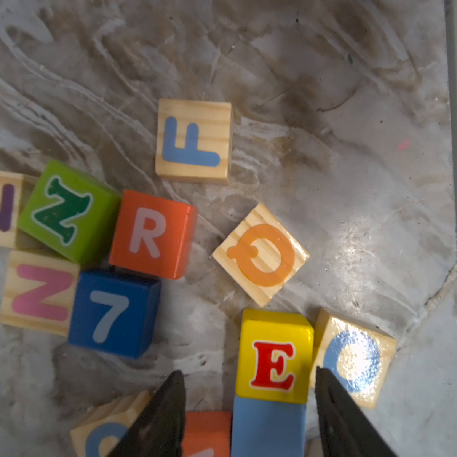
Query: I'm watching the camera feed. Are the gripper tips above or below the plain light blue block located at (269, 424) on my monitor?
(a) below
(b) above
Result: b
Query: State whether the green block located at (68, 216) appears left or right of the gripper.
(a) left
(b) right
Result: a
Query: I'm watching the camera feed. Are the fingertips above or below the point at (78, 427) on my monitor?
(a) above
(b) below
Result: a
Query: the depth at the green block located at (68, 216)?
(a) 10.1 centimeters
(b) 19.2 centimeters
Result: a
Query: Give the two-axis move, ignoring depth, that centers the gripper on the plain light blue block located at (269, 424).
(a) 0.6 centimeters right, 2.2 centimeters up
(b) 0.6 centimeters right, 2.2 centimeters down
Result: b
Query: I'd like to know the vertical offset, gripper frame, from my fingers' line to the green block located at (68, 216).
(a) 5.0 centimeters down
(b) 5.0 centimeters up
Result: b
